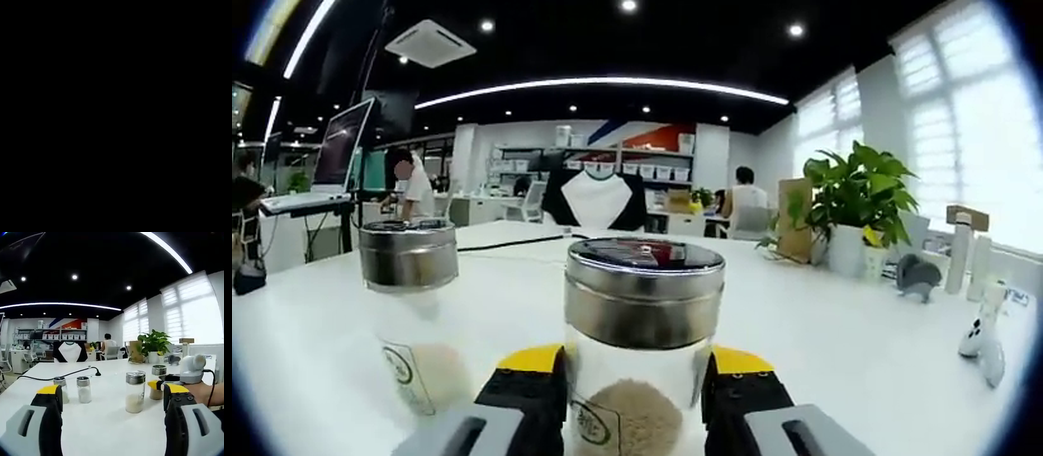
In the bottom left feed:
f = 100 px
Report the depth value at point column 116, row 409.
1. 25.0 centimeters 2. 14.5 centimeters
1

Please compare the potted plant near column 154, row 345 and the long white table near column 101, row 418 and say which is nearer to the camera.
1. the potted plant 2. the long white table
2

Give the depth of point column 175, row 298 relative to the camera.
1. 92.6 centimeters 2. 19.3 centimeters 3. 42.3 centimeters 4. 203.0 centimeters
4

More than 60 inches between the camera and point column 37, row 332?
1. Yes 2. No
1

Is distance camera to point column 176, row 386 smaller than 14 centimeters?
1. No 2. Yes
2

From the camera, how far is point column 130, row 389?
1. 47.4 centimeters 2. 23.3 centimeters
2

